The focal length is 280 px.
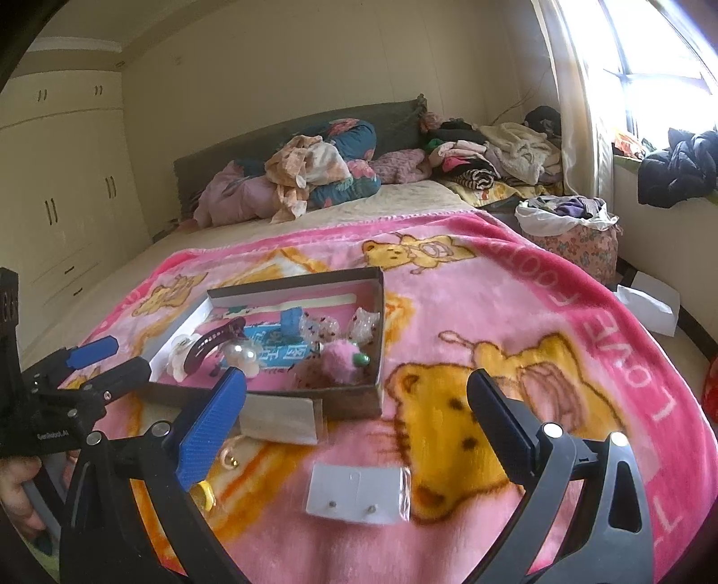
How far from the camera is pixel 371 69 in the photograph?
167.1 centimetres

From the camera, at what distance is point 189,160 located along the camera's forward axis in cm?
190.6

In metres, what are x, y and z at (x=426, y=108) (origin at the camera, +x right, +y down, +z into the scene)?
(0.524, -1.398, 1.688)

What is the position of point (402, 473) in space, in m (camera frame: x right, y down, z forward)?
(0.029, 0.114, 0.148)

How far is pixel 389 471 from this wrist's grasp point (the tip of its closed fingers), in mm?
82

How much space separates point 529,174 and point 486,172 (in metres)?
0.264

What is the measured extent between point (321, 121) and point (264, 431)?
2.166 metres

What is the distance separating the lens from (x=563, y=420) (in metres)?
0.162

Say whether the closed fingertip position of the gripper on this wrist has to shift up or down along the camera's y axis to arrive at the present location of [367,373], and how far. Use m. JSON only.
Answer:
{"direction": "down", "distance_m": 0.028}

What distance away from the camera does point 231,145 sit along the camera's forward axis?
6.094 feet

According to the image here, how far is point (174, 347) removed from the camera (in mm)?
290

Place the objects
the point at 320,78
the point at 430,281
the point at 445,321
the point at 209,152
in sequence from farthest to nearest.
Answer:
the point at 209,152, the point at 320,78, the point at 430,281, the point at 445,321

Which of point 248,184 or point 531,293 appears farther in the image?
point 248,184

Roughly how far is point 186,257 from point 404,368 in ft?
2.716

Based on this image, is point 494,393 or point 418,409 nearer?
point 494,393

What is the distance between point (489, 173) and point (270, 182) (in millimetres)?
1191

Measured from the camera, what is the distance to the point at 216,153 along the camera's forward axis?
1.879 m

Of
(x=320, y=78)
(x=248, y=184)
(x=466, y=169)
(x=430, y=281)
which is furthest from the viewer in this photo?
(x=320, y=78)

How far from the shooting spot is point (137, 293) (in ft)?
1.952

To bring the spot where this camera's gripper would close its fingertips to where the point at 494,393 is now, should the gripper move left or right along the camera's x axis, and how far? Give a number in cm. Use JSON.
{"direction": "right", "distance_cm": 5.0}

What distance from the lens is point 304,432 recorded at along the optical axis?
0.191 m

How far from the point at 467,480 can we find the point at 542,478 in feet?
0.411

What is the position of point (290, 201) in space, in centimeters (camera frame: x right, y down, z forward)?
(-29.0, -40.9, 113.4)

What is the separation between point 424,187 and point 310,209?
22.61 inches

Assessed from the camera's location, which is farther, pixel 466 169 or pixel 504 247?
pixel 466 169

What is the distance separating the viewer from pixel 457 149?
4.486 ft

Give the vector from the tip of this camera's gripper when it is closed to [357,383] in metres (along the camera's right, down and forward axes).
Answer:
(0.000, 0.035, 0.086)
